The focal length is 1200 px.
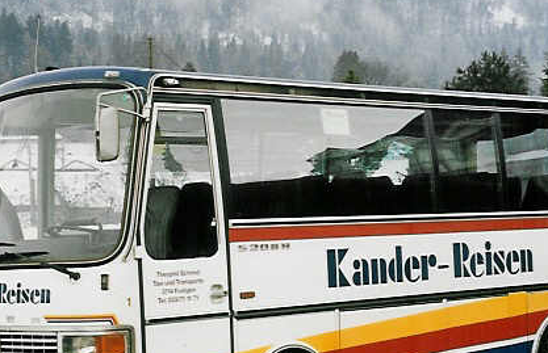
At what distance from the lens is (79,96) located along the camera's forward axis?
32.5 feet

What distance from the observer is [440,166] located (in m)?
12.2

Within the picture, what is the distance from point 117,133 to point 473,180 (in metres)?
4.91

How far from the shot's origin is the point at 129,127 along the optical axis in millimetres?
9647

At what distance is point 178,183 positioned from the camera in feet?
32.2

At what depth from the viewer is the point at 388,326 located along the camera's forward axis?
1154cm

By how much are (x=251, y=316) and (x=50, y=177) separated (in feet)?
6.84

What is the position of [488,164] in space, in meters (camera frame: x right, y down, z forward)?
(2.26, -0.12, 12.78)

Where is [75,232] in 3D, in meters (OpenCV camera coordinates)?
(-1.59, 0.45, 9.56)

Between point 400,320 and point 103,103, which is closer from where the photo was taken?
point 103,103

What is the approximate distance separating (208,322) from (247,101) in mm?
2016

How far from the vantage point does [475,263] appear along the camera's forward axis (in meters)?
12.5

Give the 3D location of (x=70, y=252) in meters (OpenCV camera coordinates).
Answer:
(-1.61, 0.60, 9.42)

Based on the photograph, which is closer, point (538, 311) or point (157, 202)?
point (157, 202)

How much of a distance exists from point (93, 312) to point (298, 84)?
10.3 ft

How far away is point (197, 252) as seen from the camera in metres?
9.87

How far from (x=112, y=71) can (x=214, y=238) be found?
161 centimetres

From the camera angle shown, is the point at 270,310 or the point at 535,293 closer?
the point at 270,310

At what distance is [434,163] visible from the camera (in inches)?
478

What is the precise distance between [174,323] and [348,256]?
7.23ft

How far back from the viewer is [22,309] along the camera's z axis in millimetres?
9430
